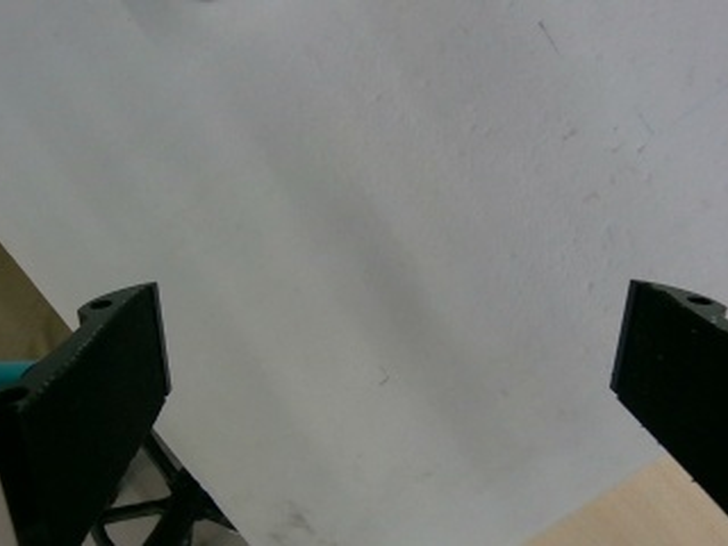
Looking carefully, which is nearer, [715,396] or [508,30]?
[715,396]

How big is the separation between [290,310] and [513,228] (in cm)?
10.0

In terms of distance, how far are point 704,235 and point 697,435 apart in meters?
0.164

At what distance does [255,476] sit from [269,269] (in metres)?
0.095

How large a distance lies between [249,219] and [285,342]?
0.055 meters

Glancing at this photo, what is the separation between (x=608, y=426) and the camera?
0.730 feet

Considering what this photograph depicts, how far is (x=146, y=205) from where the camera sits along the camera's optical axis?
0.205 metres

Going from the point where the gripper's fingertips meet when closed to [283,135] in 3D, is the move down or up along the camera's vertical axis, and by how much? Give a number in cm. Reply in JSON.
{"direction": "up", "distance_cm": 6.3}

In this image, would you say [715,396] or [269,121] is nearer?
[715,396]

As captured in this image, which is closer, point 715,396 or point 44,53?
point 715,396

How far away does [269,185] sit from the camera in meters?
0.205

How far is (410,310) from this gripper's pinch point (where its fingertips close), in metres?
0.103

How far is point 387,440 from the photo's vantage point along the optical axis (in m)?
0.221

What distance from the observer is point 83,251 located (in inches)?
8.13

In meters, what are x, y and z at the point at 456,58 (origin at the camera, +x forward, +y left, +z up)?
(0.200, -0.037, 0.086)

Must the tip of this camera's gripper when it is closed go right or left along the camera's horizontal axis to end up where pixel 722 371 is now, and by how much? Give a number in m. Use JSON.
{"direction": "right", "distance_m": 0.051}

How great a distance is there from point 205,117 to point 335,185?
61 mm

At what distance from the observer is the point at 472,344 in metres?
0.216

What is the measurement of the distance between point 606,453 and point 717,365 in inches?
6.70

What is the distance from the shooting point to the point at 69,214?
204 mm

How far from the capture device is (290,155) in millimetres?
204

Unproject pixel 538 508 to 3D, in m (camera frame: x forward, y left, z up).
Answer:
(0.227, -0.078, -0.106)

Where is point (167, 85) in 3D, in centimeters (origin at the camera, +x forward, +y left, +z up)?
(19.8, 8.1, 7.7)

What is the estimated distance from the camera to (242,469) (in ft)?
0.725

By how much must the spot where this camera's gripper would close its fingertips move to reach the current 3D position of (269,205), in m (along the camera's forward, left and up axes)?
(0.093, 0.042, 0.035)
